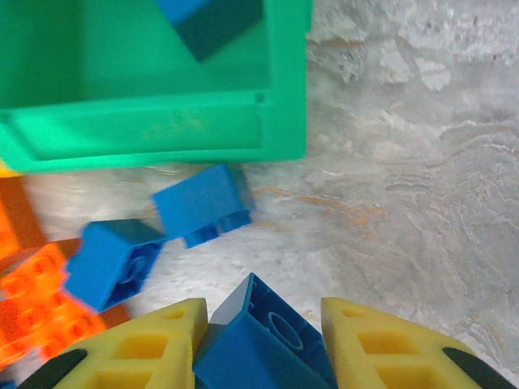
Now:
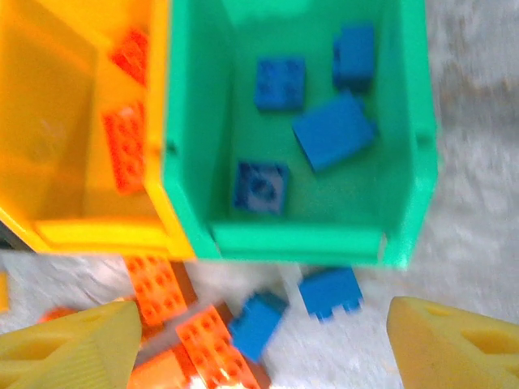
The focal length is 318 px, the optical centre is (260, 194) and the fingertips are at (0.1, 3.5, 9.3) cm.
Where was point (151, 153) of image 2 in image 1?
out of view
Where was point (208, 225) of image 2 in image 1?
[4, 112]
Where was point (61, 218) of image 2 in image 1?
out of view
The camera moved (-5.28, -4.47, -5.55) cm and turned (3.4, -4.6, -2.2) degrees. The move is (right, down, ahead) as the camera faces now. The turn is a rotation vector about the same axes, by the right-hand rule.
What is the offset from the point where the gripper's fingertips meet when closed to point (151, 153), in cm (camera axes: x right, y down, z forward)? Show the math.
Match in image 1: out of view, so can't triangulate
Depth ≈ 15.5 cm
Right of the camera = (x - centre x) · depth / focal length = (151 - 260) · 15.5 / 318 = -5.3 cm
Down from the camera = (y - centre y) · depth / focal length = (153 - 194) · 15.5 / 318 = -2.0 cm
Offset = (right, down, depth) - fingertips = (-5.3, -2.0, 15.5) - (0.1, 3.5, 9.3) = (-5.4, -5.5, 6.2) cm
Would closing now pinch that exact spot? no
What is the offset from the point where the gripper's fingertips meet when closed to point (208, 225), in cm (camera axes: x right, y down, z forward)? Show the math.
Match in image 1: (4, 112)
Lens distortion: small
Without the rotation = (4, 112) rotated by (-3.4, 4.6, 2.2) degrees = (49, 127)
Disparity in x = 49 - 208 = -159 px
Pixels from centre = 49 - 260 = -211 px
Depth = (focal length · move right - pixels from centre · move ahead) / disparity = (318 · (-5.28) - (-211) · (-5.55)) / (-159) = (-1679.04 - 1171.05) / (-159) = -2850.09 / (-159) = 17.9 cm
Right of the camera = (x - centre x) · depth / focal length = (208 - 260) · 17.9 / 318 = -2.9 cm
Down from the camera = (y - centre y) · depth / focal length = (225 - 194) · 17.9 / 318 = 1.7 cm
Offset = (right, down, depth) - fingertips = (-2.9, 1.7, 17.9) - (0.1, 3.5, 9.3) = (-3.0, -1.8, 8.6) cm
Would closing now pinch that exact spot? no
